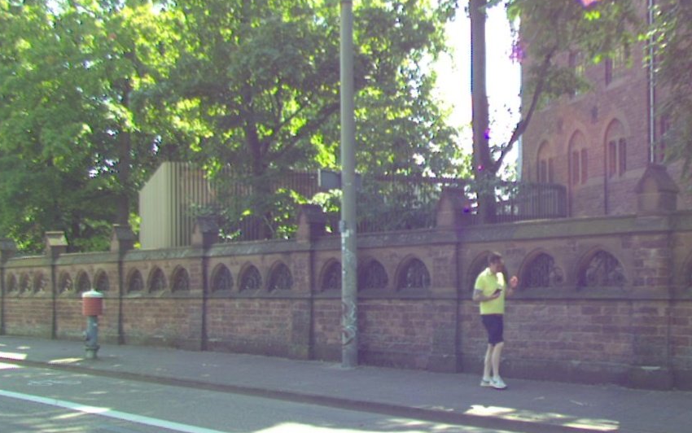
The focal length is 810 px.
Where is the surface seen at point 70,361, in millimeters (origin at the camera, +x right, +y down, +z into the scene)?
(-5513, 2883, 16954)

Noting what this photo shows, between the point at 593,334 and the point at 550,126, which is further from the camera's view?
the point at 550,126

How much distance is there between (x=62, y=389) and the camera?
1284cm

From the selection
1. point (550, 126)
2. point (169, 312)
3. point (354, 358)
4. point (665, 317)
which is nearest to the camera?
point (665, 317)

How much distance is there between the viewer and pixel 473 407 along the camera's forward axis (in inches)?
369

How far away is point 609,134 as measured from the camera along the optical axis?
34747 millimetres

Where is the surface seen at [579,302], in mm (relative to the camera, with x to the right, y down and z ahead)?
(3228, 1145, 10892)

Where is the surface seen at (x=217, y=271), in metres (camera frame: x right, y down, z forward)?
(-2.66, 1.14, 17.54)

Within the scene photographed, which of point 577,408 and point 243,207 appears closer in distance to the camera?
point 577,408

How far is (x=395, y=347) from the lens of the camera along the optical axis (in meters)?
13.5

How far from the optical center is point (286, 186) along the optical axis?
75.0 ft

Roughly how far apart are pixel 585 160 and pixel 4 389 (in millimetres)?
28780

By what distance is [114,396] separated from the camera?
39.3 feet

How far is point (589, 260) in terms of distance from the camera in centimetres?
1100

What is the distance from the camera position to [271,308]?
15913 millimetres

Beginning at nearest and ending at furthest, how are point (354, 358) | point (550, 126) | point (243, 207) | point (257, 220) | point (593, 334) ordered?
point (593, 334) → point (354, 358) → point (243, 207) → point (257, 220) → point (550, 126)

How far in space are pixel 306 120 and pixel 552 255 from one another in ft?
32.7

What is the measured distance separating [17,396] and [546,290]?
757 centimetres

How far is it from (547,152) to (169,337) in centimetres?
2582

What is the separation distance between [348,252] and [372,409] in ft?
13.8

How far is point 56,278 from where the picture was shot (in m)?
22.7

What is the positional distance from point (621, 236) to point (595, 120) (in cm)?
2676

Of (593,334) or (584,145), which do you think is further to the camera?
(584,145)
